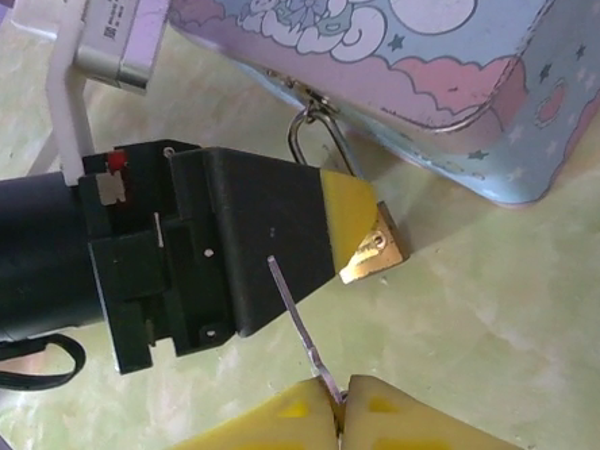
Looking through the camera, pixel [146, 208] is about 6.7 inches away.
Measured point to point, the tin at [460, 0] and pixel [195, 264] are 4.4 inches apart.
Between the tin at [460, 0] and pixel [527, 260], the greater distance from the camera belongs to pixel [527, 260].
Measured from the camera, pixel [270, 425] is 3.0 inches away.
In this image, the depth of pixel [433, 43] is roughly 5.9 inches.
